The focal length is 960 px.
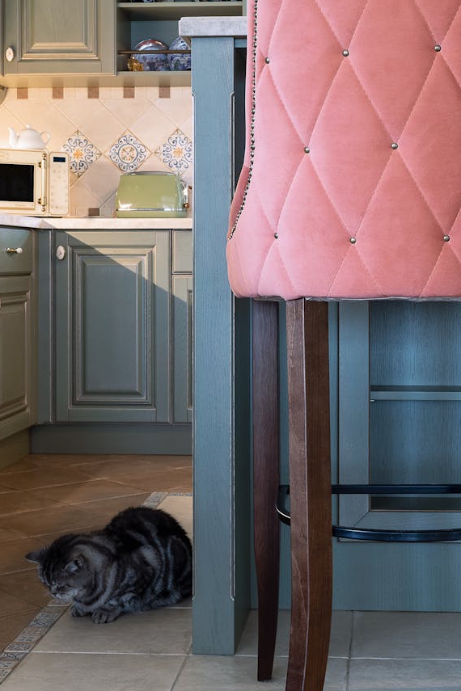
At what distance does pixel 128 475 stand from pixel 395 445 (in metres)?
1.67

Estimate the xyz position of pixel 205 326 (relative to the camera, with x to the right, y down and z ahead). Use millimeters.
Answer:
(-46, -33, 1714)

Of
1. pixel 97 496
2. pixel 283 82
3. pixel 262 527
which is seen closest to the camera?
pixel 283 82

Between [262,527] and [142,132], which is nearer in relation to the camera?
[262,527]

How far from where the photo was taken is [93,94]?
4280mm

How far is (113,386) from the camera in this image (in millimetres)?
3766

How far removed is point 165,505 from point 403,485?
1.36 m

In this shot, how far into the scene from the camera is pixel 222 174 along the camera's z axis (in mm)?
1687

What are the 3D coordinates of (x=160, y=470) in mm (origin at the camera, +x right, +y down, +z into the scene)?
(-254, 455, 3488)

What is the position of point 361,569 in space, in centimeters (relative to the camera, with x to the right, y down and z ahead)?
(26, 44, 191)

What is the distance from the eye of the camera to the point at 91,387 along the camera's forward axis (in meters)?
3.78

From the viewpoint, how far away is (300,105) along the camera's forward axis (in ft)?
4.00

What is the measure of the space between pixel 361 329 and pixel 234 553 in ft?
1.59

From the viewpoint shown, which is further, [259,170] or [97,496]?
[97,496]

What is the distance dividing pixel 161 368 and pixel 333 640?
2070 mm

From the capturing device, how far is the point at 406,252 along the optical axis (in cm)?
120

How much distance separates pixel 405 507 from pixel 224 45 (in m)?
0.96

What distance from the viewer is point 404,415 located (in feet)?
6.19

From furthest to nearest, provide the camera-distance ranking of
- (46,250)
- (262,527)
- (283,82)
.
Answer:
(46,250) → (262,527) → (283,82)

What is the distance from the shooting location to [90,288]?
3729 millimetres

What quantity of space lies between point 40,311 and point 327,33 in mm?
2721

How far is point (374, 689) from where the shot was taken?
5.16 ft

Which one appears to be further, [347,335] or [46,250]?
[46,250]
